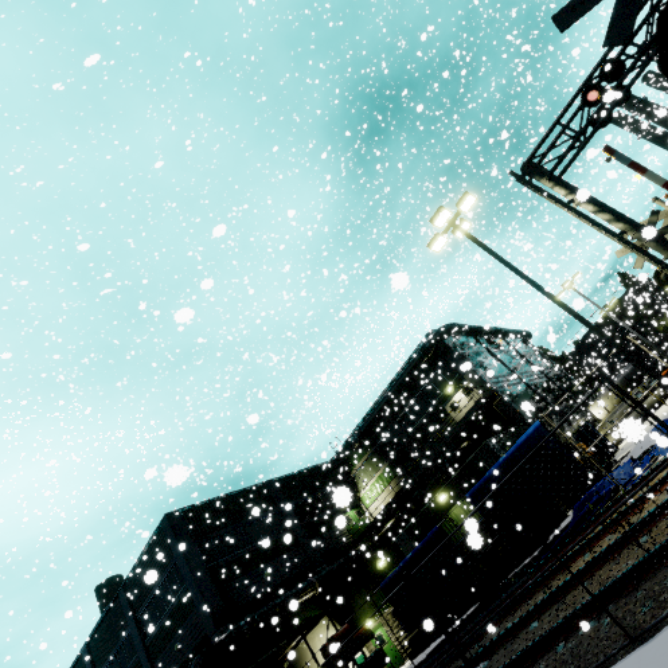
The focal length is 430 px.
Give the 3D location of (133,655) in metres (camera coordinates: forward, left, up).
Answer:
(31.56, 13.36, -21.72)

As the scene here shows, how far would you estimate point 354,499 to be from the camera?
3887cm

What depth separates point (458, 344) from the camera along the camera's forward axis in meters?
36.0

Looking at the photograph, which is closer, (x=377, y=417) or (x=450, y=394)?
(x=450, y=394)

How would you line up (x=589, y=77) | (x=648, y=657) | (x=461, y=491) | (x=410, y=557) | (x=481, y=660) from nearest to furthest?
1. (x=648, y=657)
2. (x=481, y=660)
3. (x=589, y=77)
4. (x=410, y=557)
5. (x=461, y=491)

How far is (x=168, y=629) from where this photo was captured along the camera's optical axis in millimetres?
28658

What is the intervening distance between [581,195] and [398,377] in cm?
3217

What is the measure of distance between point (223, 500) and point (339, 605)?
10618 millimetres

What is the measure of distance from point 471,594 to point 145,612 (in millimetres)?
21907

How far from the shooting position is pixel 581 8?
14.8 ft

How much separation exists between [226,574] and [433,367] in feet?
66.0

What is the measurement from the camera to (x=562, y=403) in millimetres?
37571

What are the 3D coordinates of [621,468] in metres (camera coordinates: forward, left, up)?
(13.95, -9.72, -4.50)

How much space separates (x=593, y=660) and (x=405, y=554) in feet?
76.5

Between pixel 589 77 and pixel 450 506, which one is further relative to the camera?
pixel 450 506

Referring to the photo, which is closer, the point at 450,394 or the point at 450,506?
the point at 450,506

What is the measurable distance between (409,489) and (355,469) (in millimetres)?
5592

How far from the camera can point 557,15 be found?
469 cm

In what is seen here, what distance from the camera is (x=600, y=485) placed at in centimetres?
1423

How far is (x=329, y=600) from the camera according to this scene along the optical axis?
30156 mm

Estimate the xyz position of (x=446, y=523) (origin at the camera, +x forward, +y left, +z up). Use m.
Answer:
(25.01, -6.67, -10.92)

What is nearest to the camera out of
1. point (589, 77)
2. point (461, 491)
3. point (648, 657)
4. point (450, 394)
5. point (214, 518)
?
point (648, 657)

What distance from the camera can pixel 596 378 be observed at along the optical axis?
211ft
